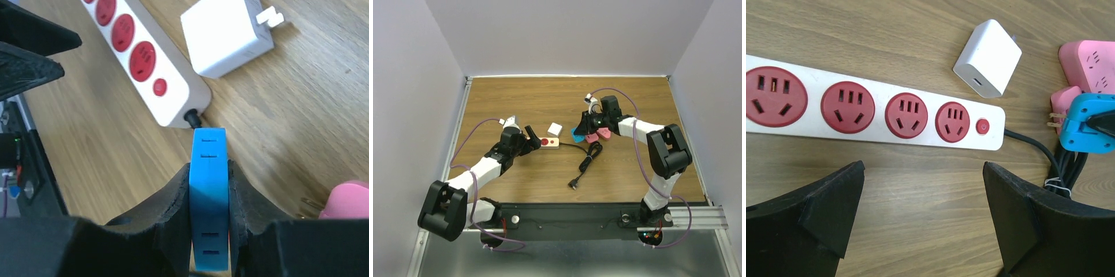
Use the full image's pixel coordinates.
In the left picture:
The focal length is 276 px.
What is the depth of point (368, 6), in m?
0.17
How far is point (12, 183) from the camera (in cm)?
50.7
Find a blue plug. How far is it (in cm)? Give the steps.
Position in the image: (209, 162)
Edge pixels: (207, 127), (210, 270)
Size in pixels = √((210 − 207)² + (270 − 127)²) = 143 px
Physical size ≈ 6.8 cm
Distance = focal length × physical size / size in pixels = 276 × 6.8 / 143 = 13.1 cm
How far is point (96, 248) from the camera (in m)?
0.04
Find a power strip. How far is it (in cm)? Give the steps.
Position in the image: (129, 37)
Edge pixels: (117, 57), (158, 25)
Size in pixels = √((158 − 117)² + (57 − 25)²) = 52 px
Physical size ≈ 5.0 cm
Distance = focal length × physical size / size in pixels = 276 × 5.0 / 52 = 26.5 cm
